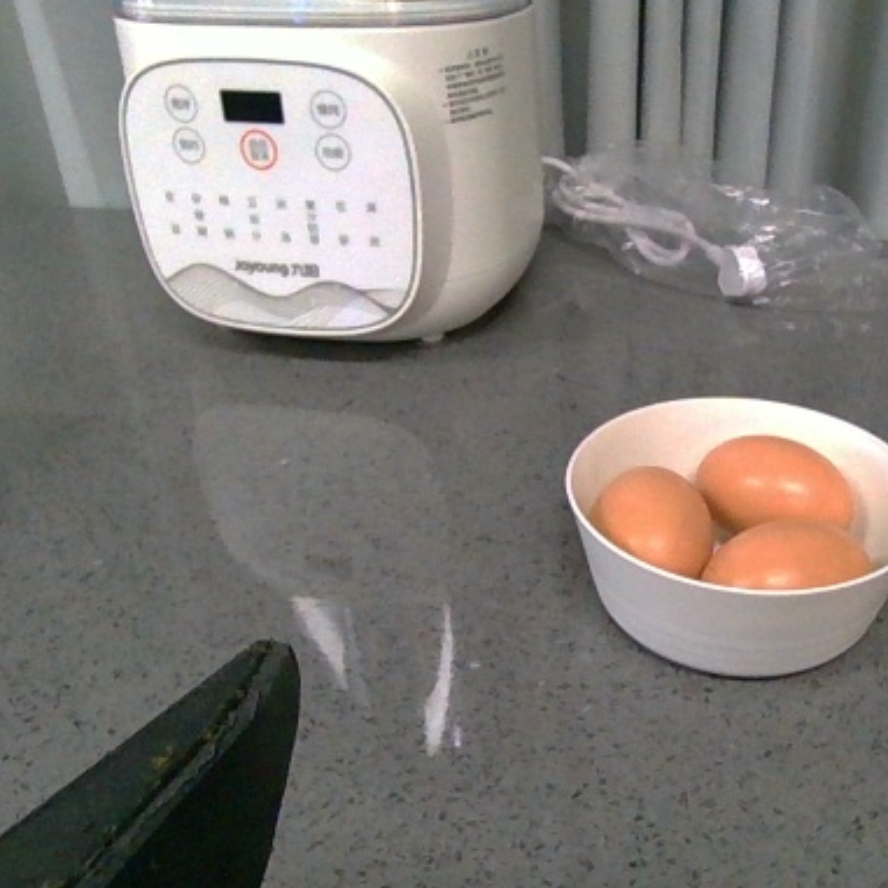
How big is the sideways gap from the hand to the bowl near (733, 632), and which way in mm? right: 36
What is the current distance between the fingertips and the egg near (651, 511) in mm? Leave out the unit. 203
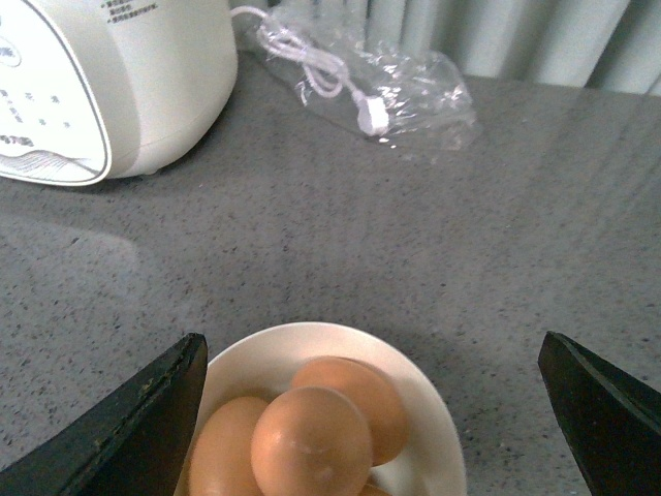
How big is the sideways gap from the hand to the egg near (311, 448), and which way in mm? left: 14
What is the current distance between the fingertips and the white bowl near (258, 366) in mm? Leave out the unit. 103
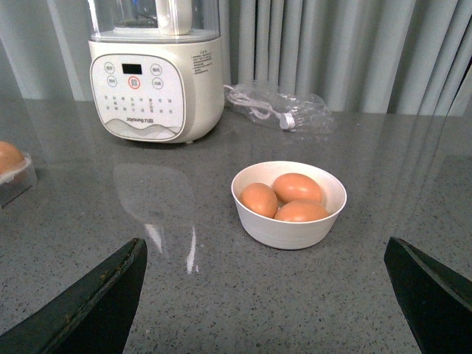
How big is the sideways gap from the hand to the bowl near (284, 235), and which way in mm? right: 36
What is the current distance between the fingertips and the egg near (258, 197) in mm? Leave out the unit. 203
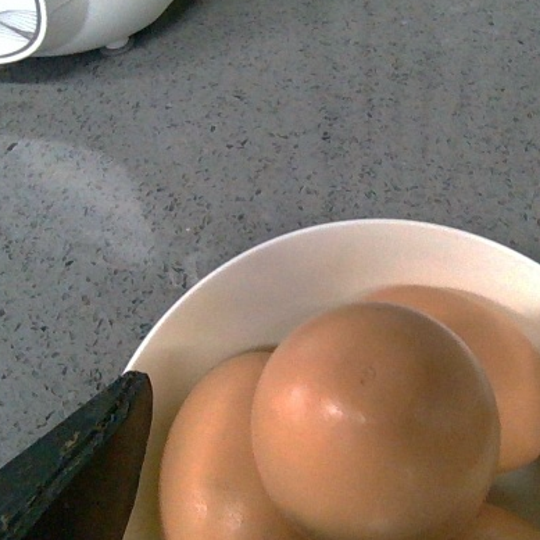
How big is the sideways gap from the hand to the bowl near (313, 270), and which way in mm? left: 10
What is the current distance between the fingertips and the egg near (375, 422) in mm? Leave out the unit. 22
